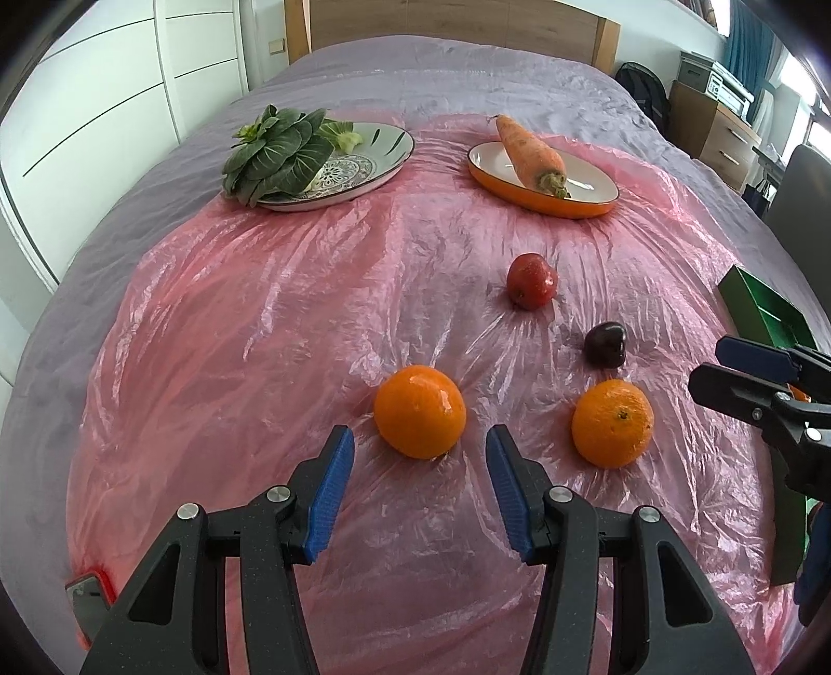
Does the large orange at (419, 406) measure more than 6cm in width? (Y/N)
=> N
What vertical direction in the picture is the large orange at (419, 406) from the patterned plate at (347, 176), up or down?
=> down
With the patterned plate at (347, 176) as the destination, does the large orange at (419, 406) travel closer to the camera or farther from the camera?
=> farther
